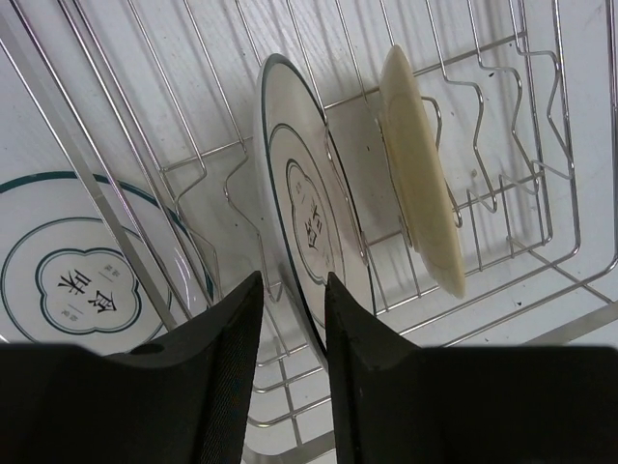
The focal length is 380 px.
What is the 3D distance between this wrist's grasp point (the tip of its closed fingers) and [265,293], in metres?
0.17

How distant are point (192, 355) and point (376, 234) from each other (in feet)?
0.87

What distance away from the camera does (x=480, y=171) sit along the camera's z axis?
0.32 m

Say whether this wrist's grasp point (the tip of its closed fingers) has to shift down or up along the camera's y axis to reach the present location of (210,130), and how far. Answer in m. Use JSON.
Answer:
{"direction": "up", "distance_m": 0.094}

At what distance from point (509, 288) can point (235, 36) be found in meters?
0.33

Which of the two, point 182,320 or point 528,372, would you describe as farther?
point 182,320

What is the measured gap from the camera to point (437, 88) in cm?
29.4

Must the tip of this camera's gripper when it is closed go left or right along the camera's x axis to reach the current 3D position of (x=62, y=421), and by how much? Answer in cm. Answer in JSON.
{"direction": "left", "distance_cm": 1.7}

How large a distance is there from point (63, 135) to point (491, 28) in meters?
0.32

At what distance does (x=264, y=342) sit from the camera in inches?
13.11

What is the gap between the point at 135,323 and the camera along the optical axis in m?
0.30

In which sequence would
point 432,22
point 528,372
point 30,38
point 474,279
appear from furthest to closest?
point 474,279, point 432,22, point 30,38, point 528,372

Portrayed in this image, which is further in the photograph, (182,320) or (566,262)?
(566,262)

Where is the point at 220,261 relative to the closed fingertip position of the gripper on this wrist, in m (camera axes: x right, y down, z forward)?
(-0.065, 0.002, 0.153)

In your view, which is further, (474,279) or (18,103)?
(474,279)

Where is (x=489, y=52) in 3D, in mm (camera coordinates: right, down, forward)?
(141, -145, 293)

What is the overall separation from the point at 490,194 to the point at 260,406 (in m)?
0.28

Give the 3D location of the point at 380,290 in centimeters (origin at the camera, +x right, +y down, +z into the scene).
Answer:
(6.4, 4.7, 33.7)

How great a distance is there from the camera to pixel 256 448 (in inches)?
14.42

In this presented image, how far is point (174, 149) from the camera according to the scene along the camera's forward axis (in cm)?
27.1

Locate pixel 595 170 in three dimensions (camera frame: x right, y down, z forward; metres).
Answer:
(0.264, -0.062, 0.345)

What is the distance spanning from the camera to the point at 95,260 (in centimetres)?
28.3

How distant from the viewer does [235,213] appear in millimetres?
293

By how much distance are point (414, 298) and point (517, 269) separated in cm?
10.7

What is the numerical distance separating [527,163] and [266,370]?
11.65 inches

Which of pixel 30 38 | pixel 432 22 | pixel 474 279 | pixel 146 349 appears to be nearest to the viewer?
pixel 146 349

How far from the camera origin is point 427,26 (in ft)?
0.91
